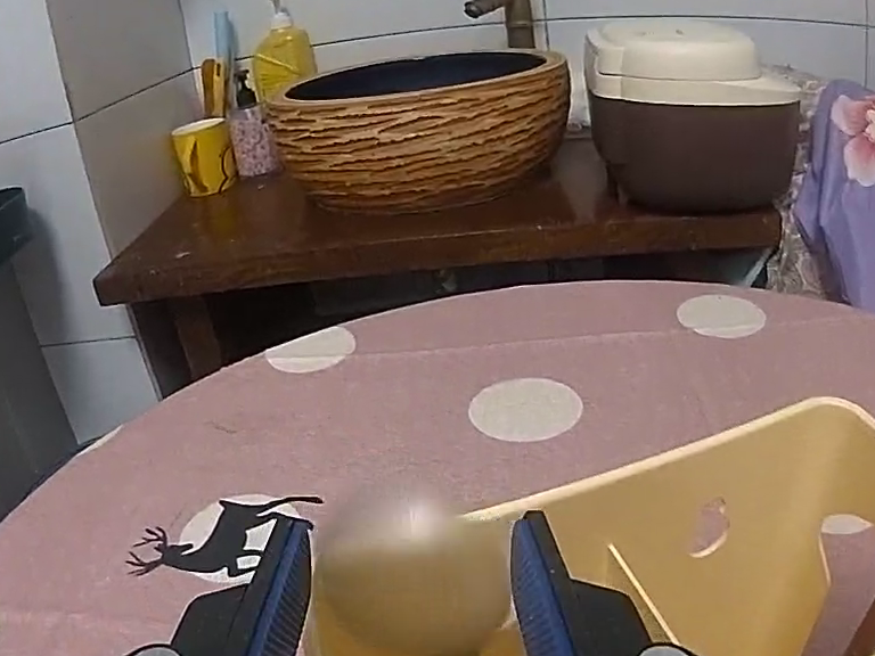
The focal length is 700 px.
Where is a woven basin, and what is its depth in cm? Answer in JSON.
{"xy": [443, 128], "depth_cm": 70.2}
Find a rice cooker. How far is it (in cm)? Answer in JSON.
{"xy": [696, 128], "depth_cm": 61.6}
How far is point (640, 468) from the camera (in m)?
0.154
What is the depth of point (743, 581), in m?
0.178
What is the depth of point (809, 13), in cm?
95.5
